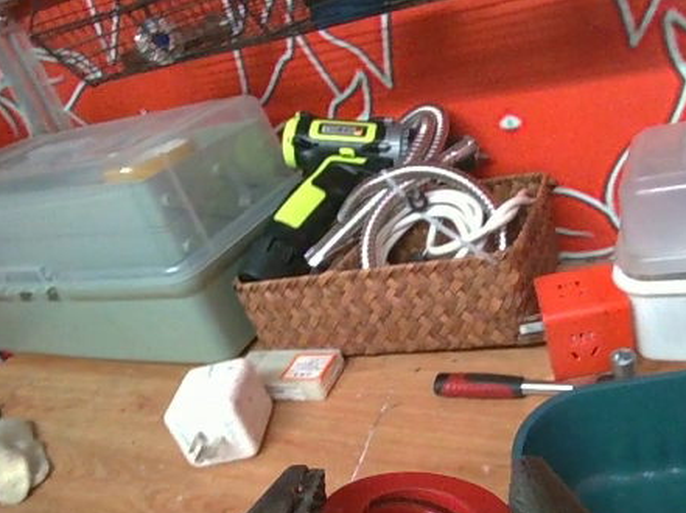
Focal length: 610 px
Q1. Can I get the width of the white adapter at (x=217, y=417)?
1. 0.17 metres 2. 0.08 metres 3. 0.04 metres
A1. 2

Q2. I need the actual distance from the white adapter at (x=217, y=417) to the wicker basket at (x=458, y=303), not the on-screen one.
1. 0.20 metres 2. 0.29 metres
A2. 1

